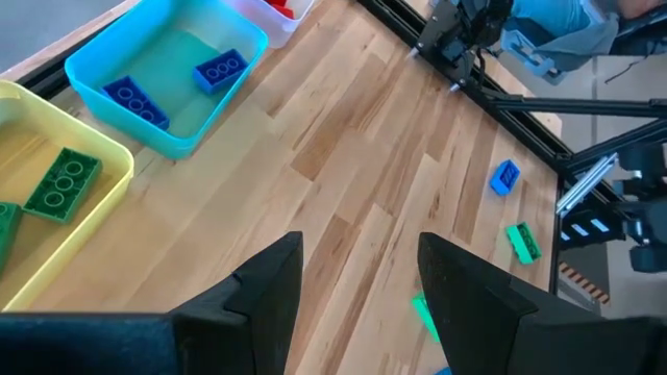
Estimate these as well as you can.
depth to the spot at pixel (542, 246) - 24.3 in
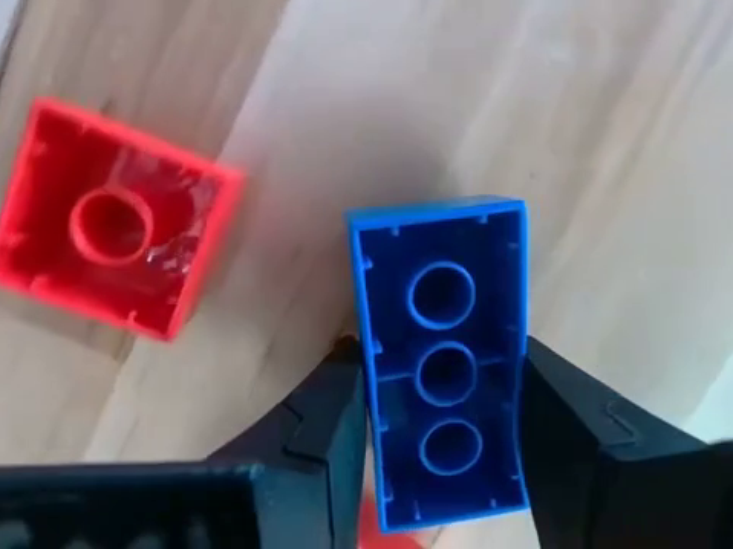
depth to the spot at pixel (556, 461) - 2.9 in
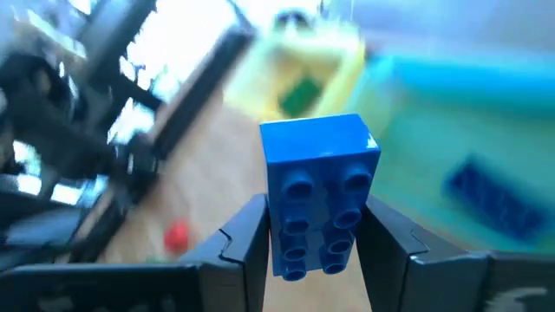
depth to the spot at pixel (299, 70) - 17.3 in
